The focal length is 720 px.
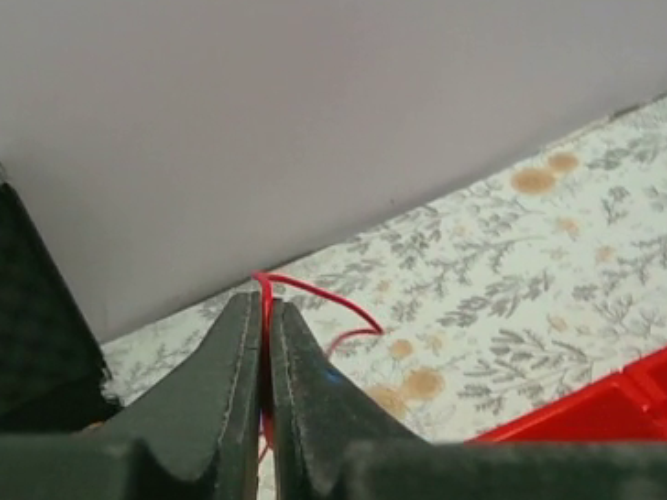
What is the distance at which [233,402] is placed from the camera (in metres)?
0.095

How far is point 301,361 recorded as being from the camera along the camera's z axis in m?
0.107

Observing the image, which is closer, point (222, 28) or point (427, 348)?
point (222, 28)

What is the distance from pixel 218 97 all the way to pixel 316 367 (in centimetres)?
47.2

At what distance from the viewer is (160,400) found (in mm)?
89

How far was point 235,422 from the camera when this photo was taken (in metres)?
0.089

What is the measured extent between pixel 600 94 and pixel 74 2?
53.0 cm

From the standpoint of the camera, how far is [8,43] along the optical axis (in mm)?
450

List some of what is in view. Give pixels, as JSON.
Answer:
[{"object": "red cable", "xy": [292, 282]}]

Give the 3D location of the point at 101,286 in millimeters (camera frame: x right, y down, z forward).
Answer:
(-199, 31, 605)

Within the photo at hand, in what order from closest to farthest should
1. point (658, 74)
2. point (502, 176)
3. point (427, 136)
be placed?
point (427, 136) < point (502, 176) < point (658, 74)

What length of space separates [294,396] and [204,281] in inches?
22.71

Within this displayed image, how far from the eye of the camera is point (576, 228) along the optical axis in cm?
66.3

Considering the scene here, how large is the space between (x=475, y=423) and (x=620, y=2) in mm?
421

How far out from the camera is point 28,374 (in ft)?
1.772

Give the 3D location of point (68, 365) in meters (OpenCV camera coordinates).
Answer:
(-0.208, 0.091, 0.553)

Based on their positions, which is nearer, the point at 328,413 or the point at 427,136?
the point at 328,413

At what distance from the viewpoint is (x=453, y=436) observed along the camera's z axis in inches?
20.99
